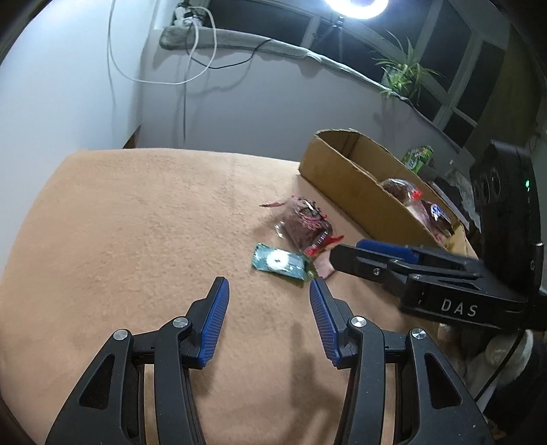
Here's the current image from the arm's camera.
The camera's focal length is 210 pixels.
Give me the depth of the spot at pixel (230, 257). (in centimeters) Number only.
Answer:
16.8
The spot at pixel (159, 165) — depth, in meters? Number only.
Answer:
0.215
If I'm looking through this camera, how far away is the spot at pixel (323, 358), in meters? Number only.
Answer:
0.130
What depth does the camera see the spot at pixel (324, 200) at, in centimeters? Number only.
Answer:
26.0
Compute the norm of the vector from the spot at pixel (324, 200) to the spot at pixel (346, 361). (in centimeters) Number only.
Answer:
21.7
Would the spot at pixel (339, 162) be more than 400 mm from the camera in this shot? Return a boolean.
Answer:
False
